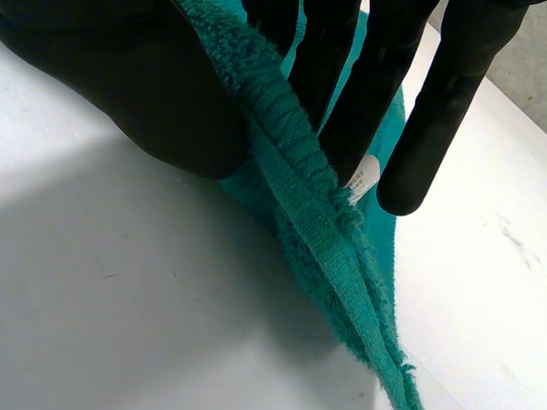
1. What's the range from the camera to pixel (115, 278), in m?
0.115 metres.
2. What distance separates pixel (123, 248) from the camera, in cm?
12.1 centimetres.
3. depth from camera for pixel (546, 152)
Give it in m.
0.489 metres.
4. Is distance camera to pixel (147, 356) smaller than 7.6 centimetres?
No.
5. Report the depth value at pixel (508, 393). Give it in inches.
6.8 inches.
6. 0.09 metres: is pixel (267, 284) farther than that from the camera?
Yes.
